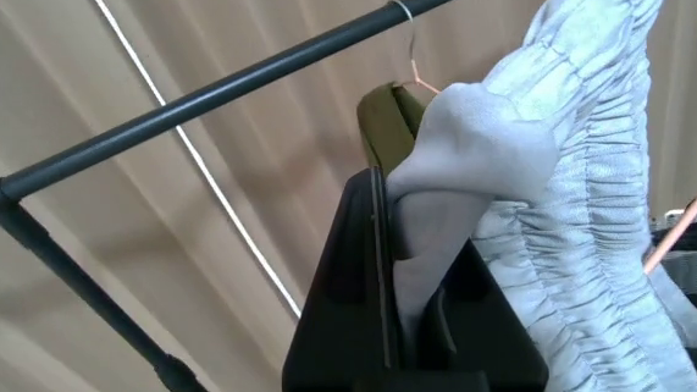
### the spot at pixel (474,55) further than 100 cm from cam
no

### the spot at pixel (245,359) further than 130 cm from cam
no

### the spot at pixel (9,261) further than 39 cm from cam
yes

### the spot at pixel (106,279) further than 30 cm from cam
yes

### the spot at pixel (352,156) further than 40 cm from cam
yes

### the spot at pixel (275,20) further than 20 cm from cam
yes

